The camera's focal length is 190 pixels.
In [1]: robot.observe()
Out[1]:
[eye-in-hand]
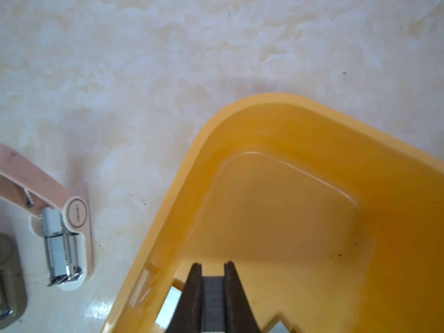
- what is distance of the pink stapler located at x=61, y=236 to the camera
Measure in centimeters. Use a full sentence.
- Along the camera's viewing axis, the pink stapler located at x=61, y=236 is 13.1 centimeters out.
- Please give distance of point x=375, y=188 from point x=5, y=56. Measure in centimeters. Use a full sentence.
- Point x=5, y=56 lies at a distance from point x=375, y=188 of about 33.8 centimeters.
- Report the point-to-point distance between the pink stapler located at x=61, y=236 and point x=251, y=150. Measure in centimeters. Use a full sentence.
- Between the pink stapler located at x=61, y=236 and point x=251, y=150, the distance is 15.9 centimeters.
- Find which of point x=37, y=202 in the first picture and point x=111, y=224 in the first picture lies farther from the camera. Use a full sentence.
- Comparing how far point x=37, y=202 in the first picture and point x=111, y=224 in the first picture are from the camera, the farther is point x=111, y=224 in the first picture.
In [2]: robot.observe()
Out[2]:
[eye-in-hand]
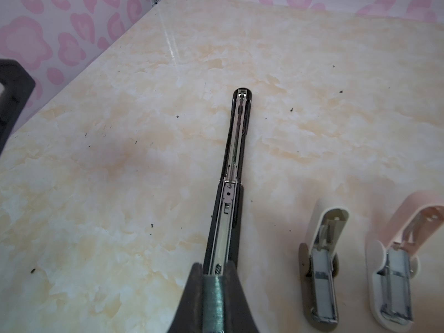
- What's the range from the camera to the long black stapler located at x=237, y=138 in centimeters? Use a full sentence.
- Looking through the camera, the long black stapler located at x=237, y=138 is about 24.8 centimeters away.
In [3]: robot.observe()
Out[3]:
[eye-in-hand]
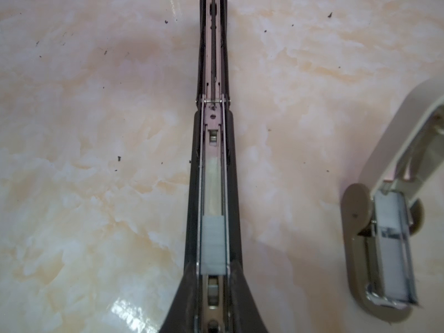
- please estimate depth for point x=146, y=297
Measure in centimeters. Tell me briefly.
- The camera is separated from point x=146, y=297 by 11.2 centimeters.
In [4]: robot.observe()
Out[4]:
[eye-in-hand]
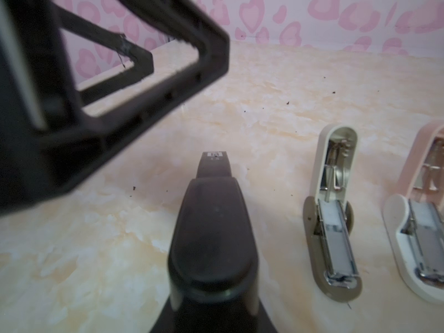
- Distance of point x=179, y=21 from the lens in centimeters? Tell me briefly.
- The z-distance from the camera to point x=179, y=21 is 6.0 centimeters.
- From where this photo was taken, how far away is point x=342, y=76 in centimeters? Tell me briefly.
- Point x=342, y=76 sits 35.1 centimeters from the camera.
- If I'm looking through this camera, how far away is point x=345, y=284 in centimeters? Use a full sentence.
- Judging by eye, point x=345, y=284 is 12.4 centimeters from the camera.
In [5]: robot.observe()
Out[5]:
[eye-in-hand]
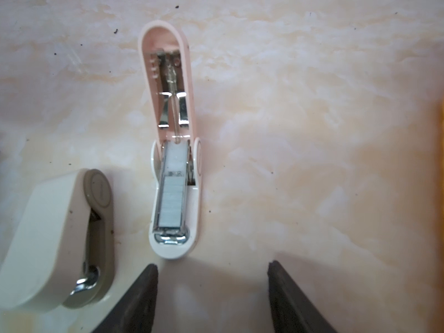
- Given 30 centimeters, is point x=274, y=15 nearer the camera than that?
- Yes
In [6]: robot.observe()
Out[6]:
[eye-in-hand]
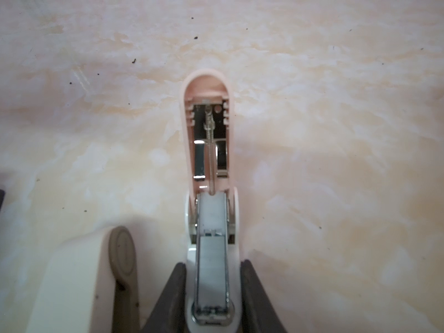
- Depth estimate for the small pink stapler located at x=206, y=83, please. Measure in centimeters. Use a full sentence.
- The range from the camera to the small pink stapler located at x=206, y=83 is 7.0 centimeters.
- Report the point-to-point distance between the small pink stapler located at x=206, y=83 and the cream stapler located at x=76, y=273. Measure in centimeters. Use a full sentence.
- Going straight from the small pink stapler located at x=206, y=83 to the cream stapler located at x=76, y=273 covers 8.7 centimeters.
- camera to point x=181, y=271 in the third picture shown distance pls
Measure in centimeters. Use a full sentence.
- From where the picture was taken, point x=181, y=271 in the third picture shown is about 11.7 centimeters away.
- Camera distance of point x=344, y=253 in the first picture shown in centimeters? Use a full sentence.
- Along the camera's viewing axis, point x=344, y=253 in the first picture shown is 15.4 centimeters out.
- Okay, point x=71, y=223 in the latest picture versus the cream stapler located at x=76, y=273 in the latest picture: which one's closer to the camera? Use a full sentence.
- Of point x=71, y=223 in the latest picture and the cream stapler located at x=76, y=273 in the latest picture, the camera is closer to the cream stapler located at x=76, y=273 in the latest picture.
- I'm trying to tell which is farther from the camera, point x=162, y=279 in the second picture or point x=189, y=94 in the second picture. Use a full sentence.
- As for point x=162, y=279 in the second picture and point x=189, y=94 in the second picture, the farther away is point x=189, y=94 in the second picture.
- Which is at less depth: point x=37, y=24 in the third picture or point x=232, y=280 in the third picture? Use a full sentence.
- Point x=37, y=24 in the third picture and point x=232, y=280 in the third picture differ in depth, and the closer of them is point x=232, y=280 in the third picture.
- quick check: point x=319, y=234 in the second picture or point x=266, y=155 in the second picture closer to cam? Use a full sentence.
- Looking at point x=319, y=234 in the second picture and point x=266, y=155 in the second picture, the camera sits closer to point x=319, y=234 in the second picture.
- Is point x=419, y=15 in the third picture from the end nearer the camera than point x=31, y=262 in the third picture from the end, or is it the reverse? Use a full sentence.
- Comparing how far point x=419, y=15 in the third picture from the end and point x=31, y=262 in the third picture from the end are from the camera, the nearer is point x=31, y=262 in the third picture from the end.
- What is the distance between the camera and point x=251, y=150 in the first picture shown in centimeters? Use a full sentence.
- The picture puts point x=251, y=150 in the first picture shown at a depth of 16.2 centimeters.
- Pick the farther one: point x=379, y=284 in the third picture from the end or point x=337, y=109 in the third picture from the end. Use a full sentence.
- From the camera's viewpoint, the farther of point x=379, y=284 in the third picture from the end and point x=337, y=109 in the third picture from the end is point x=337, y=109 in the third picture from the end.
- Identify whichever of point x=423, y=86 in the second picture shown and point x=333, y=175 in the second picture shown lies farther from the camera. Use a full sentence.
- When point x=423, y=86 in the second picture shown and point x=333, y=175 in the second picture shown are compared by camera distance, the farther is point x=423, y=86 in the second picture shown.
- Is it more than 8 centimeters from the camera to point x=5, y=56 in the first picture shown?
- Yes
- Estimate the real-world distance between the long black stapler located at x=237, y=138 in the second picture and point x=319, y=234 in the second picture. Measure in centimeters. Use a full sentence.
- Between the long black stapler located at x=237, y=138 in the second picture and point x=319, y=234 in the second picture, the distance is 13.7 centimeters.
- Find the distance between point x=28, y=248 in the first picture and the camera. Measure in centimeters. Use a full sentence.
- Relative to the camera, point x=28, y=248 in the first picture sits at a depth of 14.6 centimeters.
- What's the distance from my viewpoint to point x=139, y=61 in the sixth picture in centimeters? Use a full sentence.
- Measured from the camera, point x=139, y=61 in the sixth picture is 20.7 centimeters away.
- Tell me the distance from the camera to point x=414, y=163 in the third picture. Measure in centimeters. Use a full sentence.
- The depth of point x=414, y=163 in the third picture is 9.6 centimeters.
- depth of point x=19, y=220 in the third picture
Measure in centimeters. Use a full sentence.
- The distance from the camera to point x=19, y=220 in the third picture is 13.1 centimeters.
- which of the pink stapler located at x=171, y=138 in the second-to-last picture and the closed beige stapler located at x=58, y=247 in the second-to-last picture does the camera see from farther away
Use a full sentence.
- Between the pink stapler located at x=171, y=138 in the second-to-last picture and the closed beige stapler located at x=58, y=247 in the second-to-last picture, the greater distance from the camera belongs to the pink stapler.
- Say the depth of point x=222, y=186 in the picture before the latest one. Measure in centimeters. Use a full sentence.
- The distance between the lens and point x=222, y=186 in the picture before the latest one is 12.3 centimeters.
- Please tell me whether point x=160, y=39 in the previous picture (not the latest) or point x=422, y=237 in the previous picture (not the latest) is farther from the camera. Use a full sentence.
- Comparing point x=422, y=237 in the previous picture (not the latest) and point x=160, y=39 in the previous picture (not the latest), the more distant object is point x=422, y=237 in the previous picture (not the latest).
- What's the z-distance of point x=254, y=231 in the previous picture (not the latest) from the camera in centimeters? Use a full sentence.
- Looking through the camera, point x=254, y=231 in the previous picture (not the latest) is about 10.9 centimeters away.
